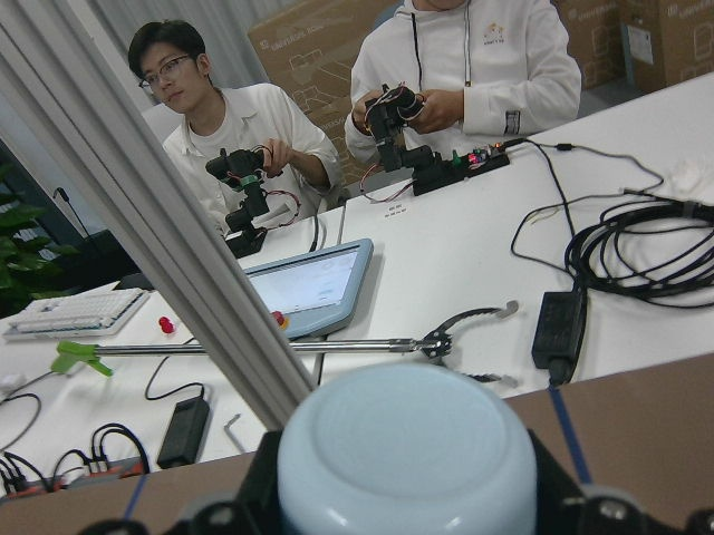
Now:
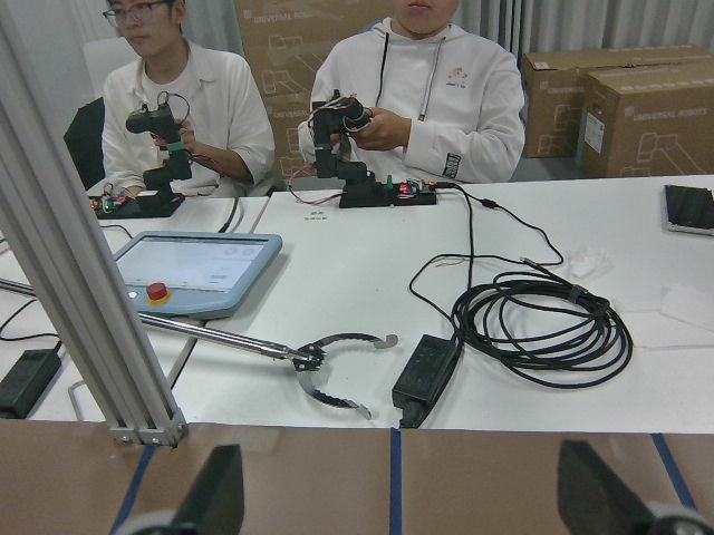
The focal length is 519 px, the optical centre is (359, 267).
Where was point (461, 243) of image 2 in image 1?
[549, 194]
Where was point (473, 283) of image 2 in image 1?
[576, 229]
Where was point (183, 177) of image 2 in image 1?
[261, 213]
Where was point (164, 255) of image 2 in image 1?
[268, 286]
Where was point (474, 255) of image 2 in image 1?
[567, 202]
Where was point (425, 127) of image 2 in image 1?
[477, 93]
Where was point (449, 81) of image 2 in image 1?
[486, 41]
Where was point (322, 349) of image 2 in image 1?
[447, 333]
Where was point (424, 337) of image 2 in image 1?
[545, 294]
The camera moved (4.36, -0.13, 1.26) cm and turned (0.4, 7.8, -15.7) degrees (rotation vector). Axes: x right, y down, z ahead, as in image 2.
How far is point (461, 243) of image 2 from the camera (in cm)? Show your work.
In image 1: (549, 194)
Lens distortion: small
With the camera's turn undone = (549, 194) rotated by (-0.4, -7.8, 15.7) degrees = (484, 243)
Shift in x = 484 - 461 = 23 px
Pixels from centre = 484 - 359 = 125 px
Depth = (focal length × move right - pixels from centre × move ahead) / shift = (519 × 4.36 - 125 × 1.26) / 23 = (2262.84 - 157.5) / 23 = 2105.34 / 23 = 91.5 cm
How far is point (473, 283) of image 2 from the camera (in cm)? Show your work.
In image 1: (576, 229)
Lens distortion: small
With the camera's turn undone = (576, 229) rotated by (-0.4, -7.8, 15.7) degrees = (499, 282)
Shift in x = 499 - 473 = 26 px
Pixels from centre = 499 - 359 = 140 px
Depth = (focal length × move right - pixels from centre × move ahead) / shift = (519 × 4.36 - 140 × 1.26) / 26 = (2262.84 - 176.4) / 26 = 2086.44 / 26 = 80.2 cm
